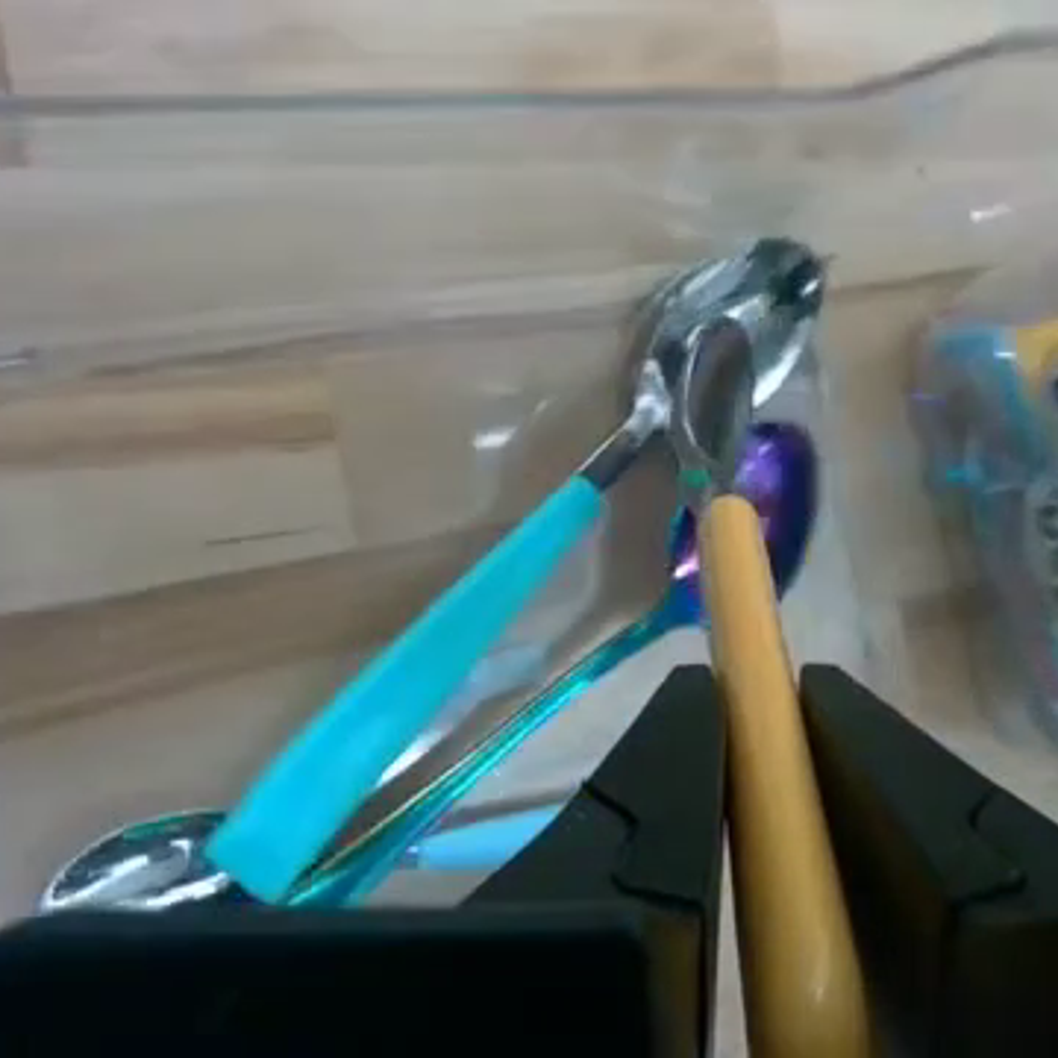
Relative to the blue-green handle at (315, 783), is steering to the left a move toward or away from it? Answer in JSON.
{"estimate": "toward"}
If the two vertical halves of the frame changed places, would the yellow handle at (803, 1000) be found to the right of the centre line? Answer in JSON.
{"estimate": "no"}
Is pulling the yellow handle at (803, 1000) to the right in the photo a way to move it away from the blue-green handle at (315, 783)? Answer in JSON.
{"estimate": "yes"}
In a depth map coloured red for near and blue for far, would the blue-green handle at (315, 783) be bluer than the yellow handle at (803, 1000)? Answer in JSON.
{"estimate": "yes"}
